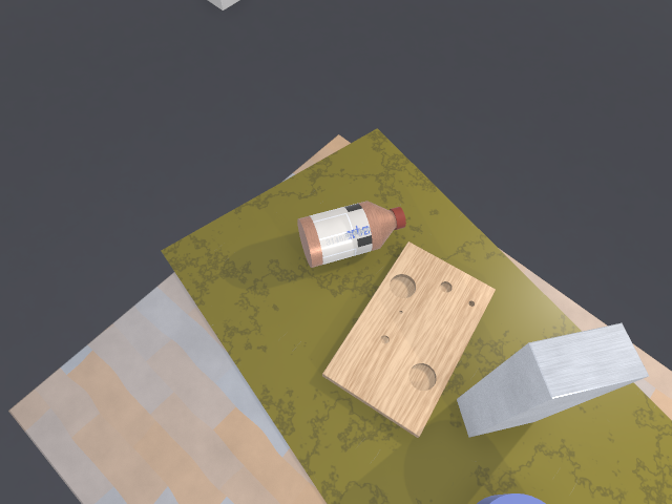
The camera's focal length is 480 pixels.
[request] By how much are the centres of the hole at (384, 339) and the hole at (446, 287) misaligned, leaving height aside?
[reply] About 11.3 centimetres
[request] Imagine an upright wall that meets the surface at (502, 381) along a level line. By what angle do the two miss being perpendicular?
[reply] About 90°
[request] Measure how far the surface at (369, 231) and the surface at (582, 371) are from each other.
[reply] About 31.3 centimetres
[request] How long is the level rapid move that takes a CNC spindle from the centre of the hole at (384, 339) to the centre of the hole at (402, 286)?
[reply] About 7.9 centimetres
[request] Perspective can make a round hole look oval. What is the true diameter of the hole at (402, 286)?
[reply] About 3.5 centimetres
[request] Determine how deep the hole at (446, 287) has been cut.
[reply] About 0.6 centimetres
